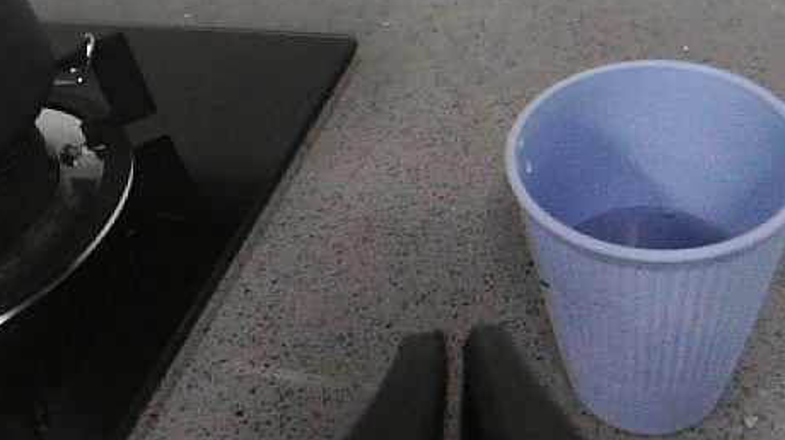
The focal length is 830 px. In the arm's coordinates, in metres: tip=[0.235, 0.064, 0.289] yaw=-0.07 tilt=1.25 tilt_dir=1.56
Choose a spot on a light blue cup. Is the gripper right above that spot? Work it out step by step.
Light blue cup: pixel (662, 268)
Where the gripper would land: (468, 391)
Offset right in the image ≈ 0.039 m
Offset up in the image ≈ 0.069 m
Image right, in the arm's axes = (cos(yaw), sin(yaw)) = (cos(-0.07), sin(-0.07)) = (0.998, -0.070)
Image up, in the arm's axes = (-sin(yaw), cos(yaw)) = (0.070, 0.998)
Move = offset right * image right + offset up * image up = 0.039 * (0.998, -0.070) + 0.069 * (0.070, 0.998) = (0.044, 0.066) m
Target = tip + move = (0.235, 0.064) + (0.044, 0.066) = (0.279, 0.130) m
Length of the move = sqrt(0.044^2 + 0.066^2) = 0.079 m
Lined up (within 0.02 m)? 0.079 >= 0.02, so no
